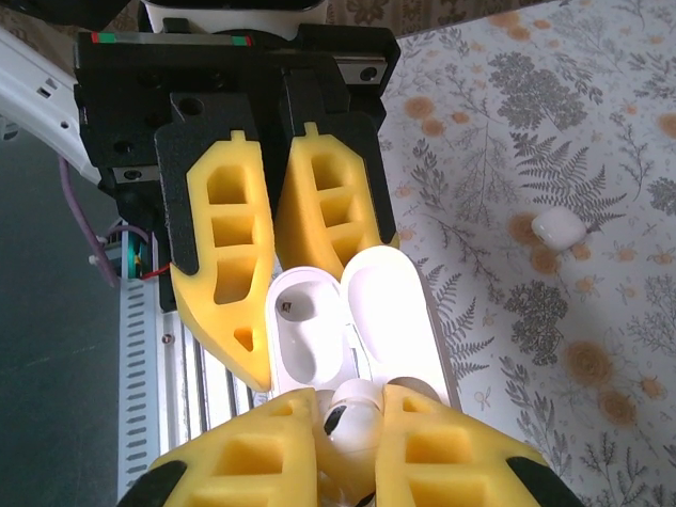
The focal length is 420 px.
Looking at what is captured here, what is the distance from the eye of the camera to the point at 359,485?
2.91 inches

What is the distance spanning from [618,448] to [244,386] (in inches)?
13.12

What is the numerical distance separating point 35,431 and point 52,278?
17.1cm

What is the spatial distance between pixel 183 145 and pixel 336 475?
0.082 metres

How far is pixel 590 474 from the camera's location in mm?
339

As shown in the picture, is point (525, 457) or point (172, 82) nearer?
point (525, 457)

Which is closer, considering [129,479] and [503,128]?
[129,479]

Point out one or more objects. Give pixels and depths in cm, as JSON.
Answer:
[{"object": "case", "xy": [314, 337], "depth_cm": 10.6}]

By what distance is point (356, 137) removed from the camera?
0.120m

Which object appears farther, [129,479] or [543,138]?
[543,138]

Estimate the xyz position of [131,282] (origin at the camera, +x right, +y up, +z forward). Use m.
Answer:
(-0.233, -0.033, 0.471)

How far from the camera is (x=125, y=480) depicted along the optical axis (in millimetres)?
375

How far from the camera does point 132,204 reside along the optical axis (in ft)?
1.347

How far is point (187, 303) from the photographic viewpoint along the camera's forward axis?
0.324 ft

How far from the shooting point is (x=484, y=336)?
0.401 meters

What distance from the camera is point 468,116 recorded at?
531mm

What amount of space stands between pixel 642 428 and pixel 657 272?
0.155 meters

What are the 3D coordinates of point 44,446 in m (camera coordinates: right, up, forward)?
(-0.283, -0.186, 0.398)
